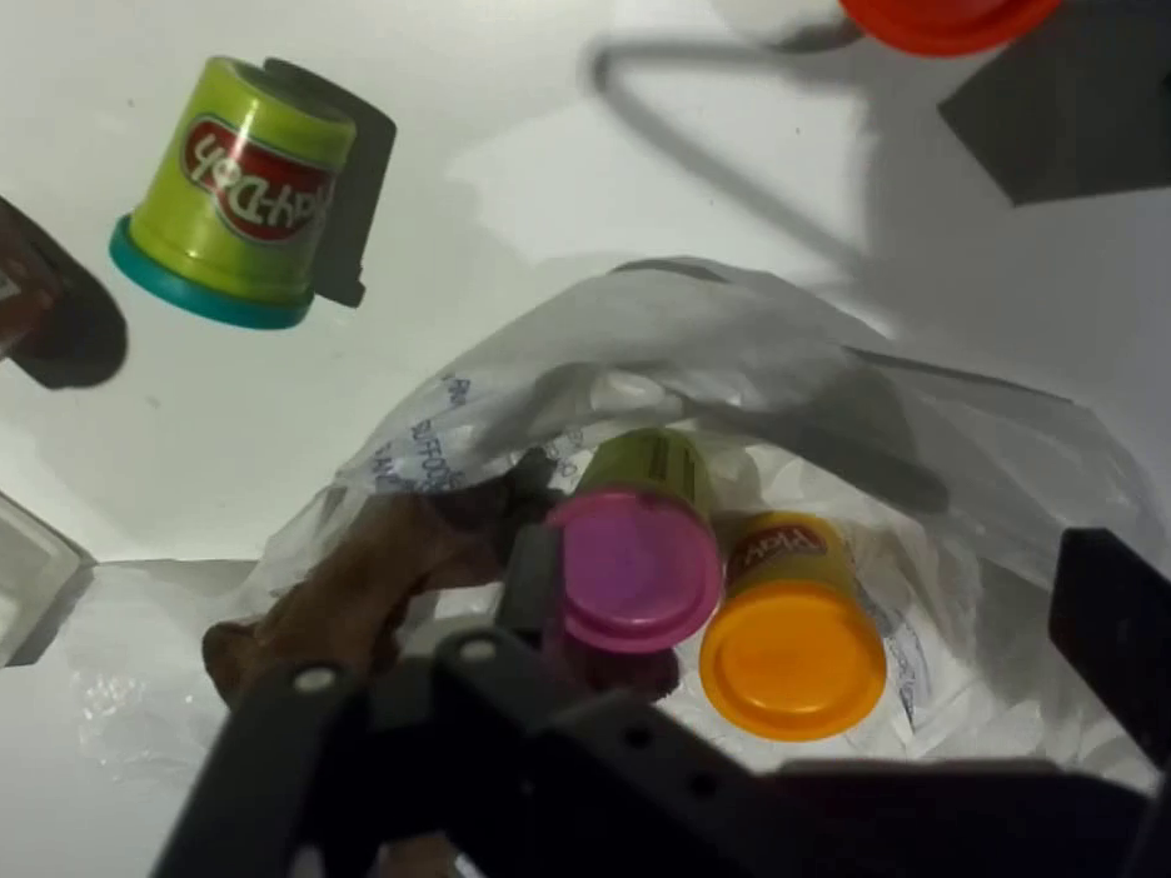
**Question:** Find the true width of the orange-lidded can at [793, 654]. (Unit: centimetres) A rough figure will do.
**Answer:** 5cm

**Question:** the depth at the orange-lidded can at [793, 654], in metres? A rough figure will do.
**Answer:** 0.25m

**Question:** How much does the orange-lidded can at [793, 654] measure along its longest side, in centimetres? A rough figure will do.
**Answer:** 6cm

